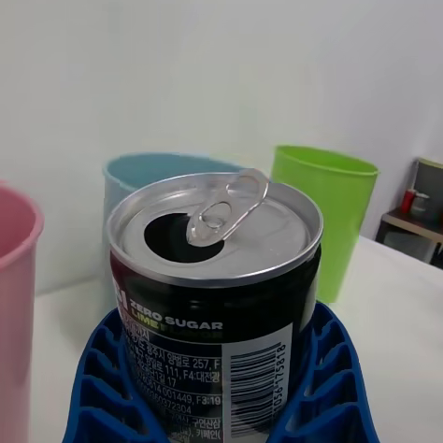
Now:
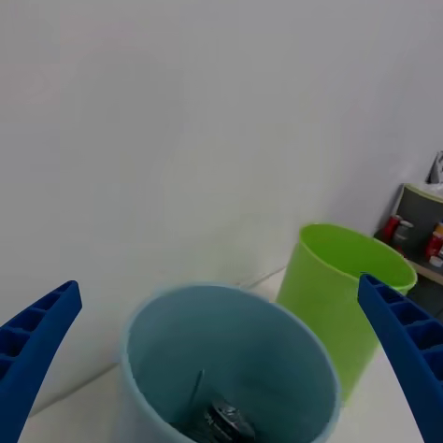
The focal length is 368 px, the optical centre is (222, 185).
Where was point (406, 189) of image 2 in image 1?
[420, 163]
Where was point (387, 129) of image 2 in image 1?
[385, 91]
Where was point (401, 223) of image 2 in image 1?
[417, 195]
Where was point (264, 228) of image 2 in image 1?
[259, 165]
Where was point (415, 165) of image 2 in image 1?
[429, 140]
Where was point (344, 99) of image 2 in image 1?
[329, 50]
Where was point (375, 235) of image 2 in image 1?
[391, 209]
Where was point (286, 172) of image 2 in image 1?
[276, 112]
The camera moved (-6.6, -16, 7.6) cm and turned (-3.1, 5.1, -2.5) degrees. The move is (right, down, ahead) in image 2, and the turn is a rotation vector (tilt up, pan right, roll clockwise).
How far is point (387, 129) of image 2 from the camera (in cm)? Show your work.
Match in image 1: (385, 91)
Lens distortion: small
Corrected for the turn = (385, 91) rotated by (3.1, -5.1, 2.5) degrees = (353, 80)
Disparity in y = 80 - 129 = -49 px
Pixels from centre = 80 - 185 = -105 px
Depth = (focal length * move down - pixels from centre * move ahead) / disparity = (368 * (-16) - (-105) * 7.6) / (-49) = (-5888 - (-798)) / (-49) = -5090 / (-49) = 103.9 cm
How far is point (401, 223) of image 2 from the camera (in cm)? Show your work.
Match in image 1: (417, 195)
Lens distortion: small
Corrected for the turn = (417, 195) rotated by (3.1, -5.1, 2.5) degrees = (377, 183)
Disparity in y = 183 - 223 = -40 px
Pixels from centre = 183 - 185 = -2 px
Depth = (focal length * move down - pixels from centre * move ahead) / disparity = (368 * (-16) - (-2) * 7.6) / (-40) = (-5888 - (-15.2)) / (-40) = -5872.8 / (-40) = 146.8 cm
